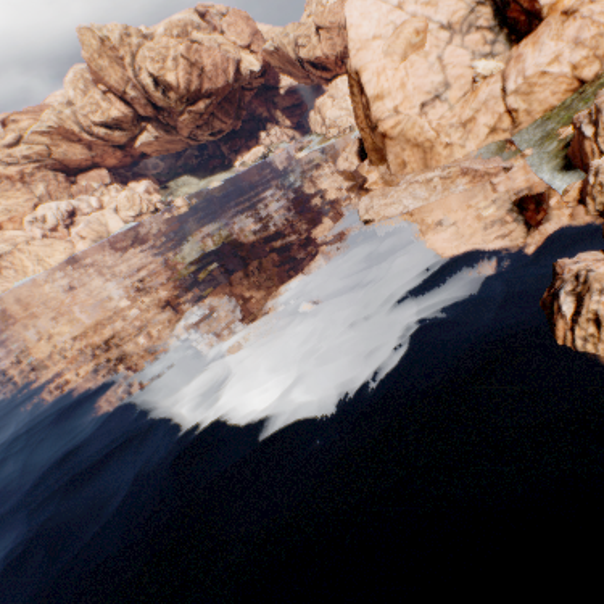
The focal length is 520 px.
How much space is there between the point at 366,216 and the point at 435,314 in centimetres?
2053

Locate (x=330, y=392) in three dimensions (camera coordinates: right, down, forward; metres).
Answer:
(1.42, 4.04, 23.29)

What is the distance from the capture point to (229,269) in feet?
170

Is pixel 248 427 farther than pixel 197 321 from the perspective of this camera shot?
No

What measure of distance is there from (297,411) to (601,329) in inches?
509

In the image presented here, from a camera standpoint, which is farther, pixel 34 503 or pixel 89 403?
pixel 89 403

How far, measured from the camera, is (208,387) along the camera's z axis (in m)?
29.9

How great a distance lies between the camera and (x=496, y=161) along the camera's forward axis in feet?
139

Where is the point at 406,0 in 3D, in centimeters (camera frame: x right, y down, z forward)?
(1225, -3475, 5761)

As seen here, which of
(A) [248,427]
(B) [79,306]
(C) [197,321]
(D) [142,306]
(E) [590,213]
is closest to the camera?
(A) [248,427]

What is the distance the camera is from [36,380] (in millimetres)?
47473

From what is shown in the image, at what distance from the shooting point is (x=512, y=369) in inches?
734

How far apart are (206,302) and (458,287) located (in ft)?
81.3

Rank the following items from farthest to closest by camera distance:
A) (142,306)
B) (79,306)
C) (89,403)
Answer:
1. (79,306)
2. (142,306)
3. (89,403)

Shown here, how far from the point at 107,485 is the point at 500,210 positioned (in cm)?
2776

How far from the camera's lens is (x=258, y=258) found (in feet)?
166

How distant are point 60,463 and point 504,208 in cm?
3071

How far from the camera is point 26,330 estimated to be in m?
70.7

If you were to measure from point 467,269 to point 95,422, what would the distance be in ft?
78.4

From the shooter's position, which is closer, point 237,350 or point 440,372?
point 440,372

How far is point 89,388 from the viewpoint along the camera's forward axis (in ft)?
128

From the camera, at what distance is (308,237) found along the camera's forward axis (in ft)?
161

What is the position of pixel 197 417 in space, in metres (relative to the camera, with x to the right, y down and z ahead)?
(-5.17, 5.89, 27.20)
